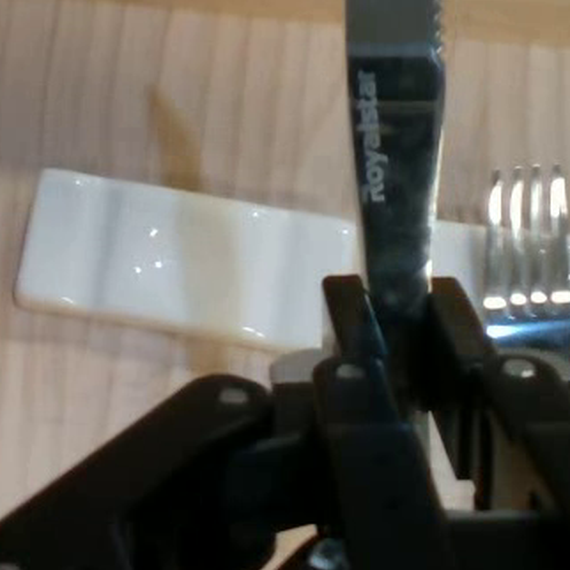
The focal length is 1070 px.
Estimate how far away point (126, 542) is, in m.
0.108
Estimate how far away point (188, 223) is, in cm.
34.4
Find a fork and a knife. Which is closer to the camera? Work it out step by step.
Fork: pixel (528, 296), depth ~ 32.9 cm
Knife: pixel (395, 62), depth ~ 15.9 cm
Comparison: 15.9 < 32.9
Closer: knife
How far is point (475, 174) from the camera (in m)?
0.362
